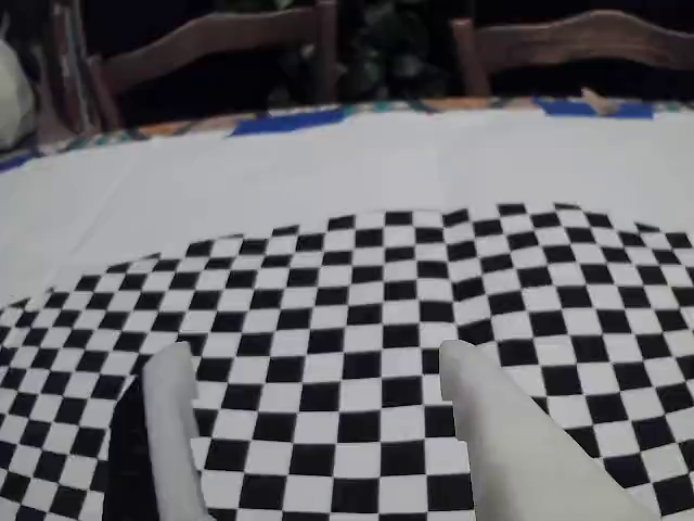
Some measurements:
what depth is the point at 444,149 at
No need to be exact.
Around 0.52 m
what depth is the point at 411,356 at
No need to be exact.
Around 0.30 m
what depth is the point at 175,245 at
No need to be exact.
Around 0.41 m
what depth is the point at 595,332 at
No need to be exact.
Around 0.31 m
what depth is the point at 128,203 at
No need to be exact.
Around 0.48 m
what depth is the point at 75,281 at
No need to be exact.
Around 0.38 m
